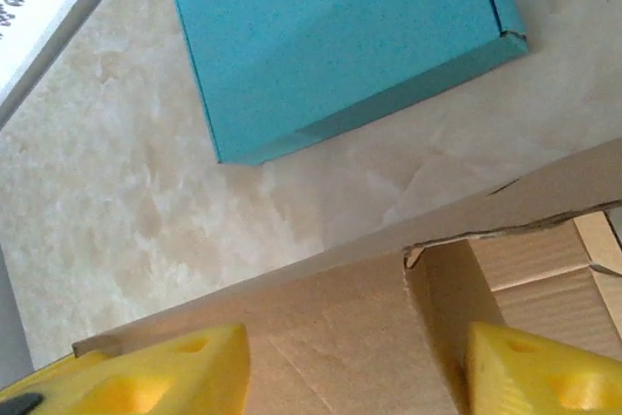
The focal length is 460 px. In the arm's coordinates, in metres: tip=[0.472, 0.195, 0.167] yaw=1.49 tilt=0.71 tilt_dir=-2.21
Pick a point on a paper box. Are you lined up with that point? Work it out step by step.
Paper box: at (347, 2)
Where the gripper would land, going straight down: (358, 344)
Error right in the picture ≈ -0.090 m
Error up in the picture ≈ 0.106 m
Picture right, in the arm's axes = (cos(yaw), sin(yaw)) = (cos(1.49), sin(1.49)) = (0.081, 0.997)
Picture up, in the arm's axes = (-sin(yaw), cos(yaw)) = (-0.997, 0.081)
Move = error right · picture right + error up · picture up = -0.090 · (0.081, 0.997) + 0.106 · (-0.997, 0.081) = (-0.113, -0.081) m
Goal = tip + move = (0.472, 0.195) + (-0.113, -0.081) = (0.359, 0.114) m
Length of the move = √((-0.113)² + (-0.081)²) = 0.139 m
Lined up (within 0.02 m)? 0.139 ≥ 0.02, so no
